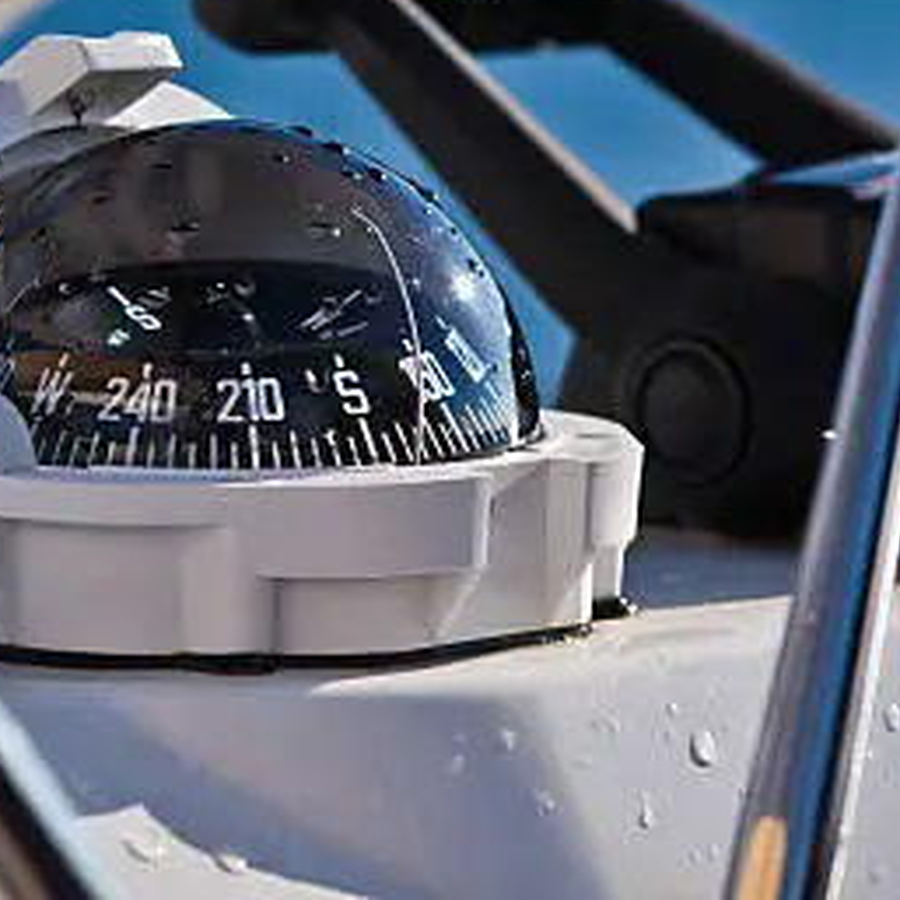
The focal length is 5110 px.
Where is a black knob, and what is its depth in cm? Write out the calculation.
Location: (691, 411)
Edges: (663, 344), (719, 478)
Span in the image = sqrt((719 - 663)^2 + (478 - 344)^2) = 145 px
Actual span ≈ 3.5 cm
Depth = focal length * actual span / span in the image = 5110 * 3.5 / 145 = 123.3 cm
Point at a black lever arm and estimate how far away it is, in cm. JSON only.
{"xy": [495, 155], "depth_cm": 129.8}
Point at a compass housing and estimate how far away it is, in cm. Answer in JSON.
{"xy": [215, 411], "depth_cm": 102.0}
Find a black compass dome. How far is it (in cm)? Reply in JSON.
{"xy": [232, 309], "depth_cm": 103.6}
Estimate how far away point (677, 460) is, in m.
1.251
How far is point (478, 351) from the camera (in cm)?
105.7
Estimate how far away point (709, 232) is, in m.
1.274
